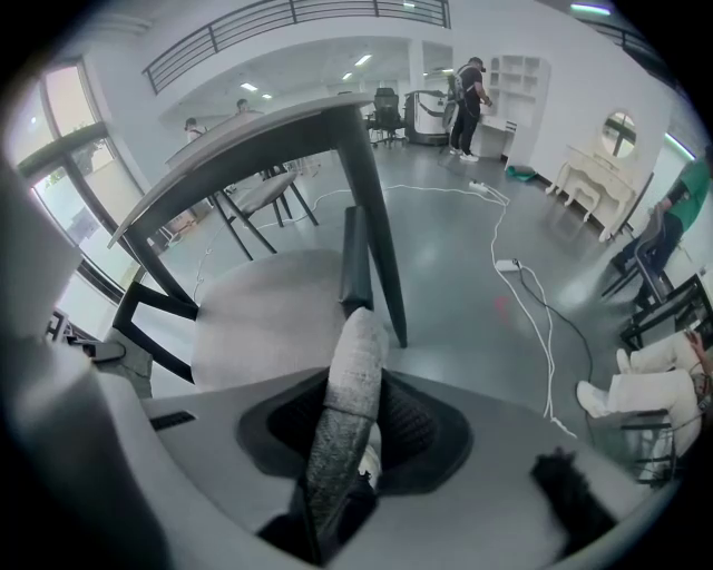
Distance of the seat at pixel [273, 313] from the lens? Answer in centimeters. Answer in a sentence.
The depth is 26.1 cm.
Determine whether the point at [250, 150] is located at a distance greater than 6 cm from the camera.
Yes
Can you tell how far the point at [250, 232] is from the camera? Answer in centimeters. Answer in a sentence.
I'd say 137.7 cm.
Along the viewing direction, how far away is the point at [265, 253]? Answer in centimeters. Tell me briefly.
114.3 cm, roughly.
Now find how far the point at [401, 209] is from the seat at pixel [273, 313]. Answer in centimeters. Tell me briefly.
Estimated: 125.1 cm.
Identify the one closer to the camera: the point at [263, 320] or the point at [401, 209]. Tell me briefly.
Going with the point at [263, 320].
